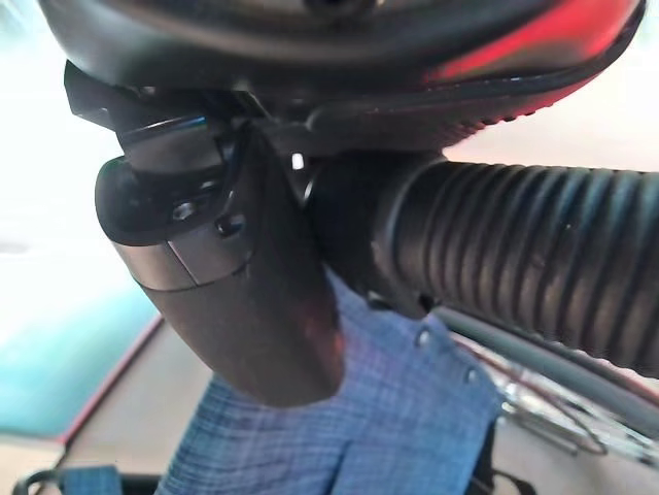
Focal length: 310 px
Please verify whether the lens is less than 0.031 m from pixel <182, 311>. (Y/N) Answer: N
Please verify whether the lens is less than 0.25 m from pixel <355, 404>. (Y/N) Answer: Y
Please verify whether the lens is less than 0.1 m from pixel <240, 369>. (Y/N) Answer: Y
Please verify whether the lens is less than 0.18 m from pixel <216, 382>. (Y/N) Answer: Y
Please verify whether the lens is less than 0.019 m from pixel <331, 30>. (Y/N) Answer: N
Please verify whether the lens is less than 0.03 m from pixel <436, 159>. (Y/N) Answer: N
